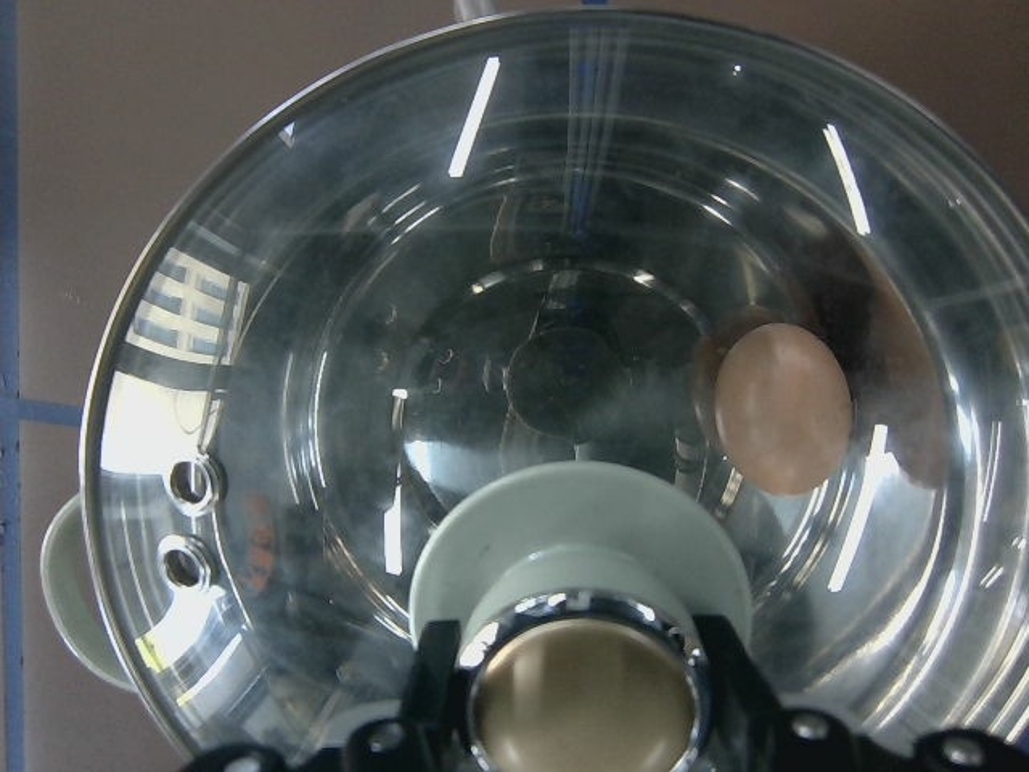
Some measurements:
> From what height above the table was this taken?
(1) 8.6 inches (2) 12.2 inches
(2)
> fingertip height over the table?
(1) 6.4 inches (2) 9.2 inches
(1)
